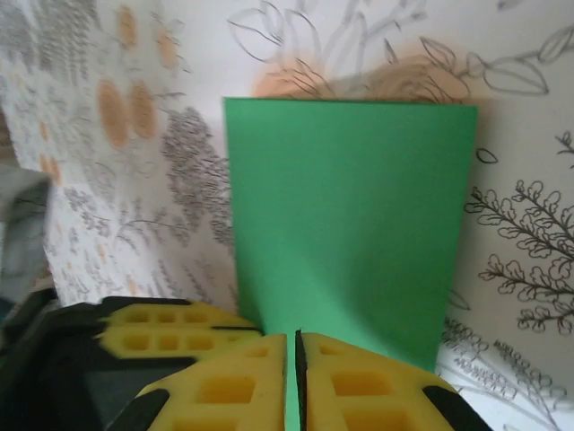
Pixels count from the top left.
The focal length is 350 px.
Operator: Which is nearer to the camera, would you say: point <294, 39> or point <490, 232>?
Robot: Point <490, 232>
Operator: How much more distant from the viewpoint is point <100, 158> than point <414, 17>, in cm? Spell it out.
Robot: Sixteen centimetres
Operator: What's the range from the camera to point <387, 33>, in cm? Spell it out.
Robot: Eight centimetres
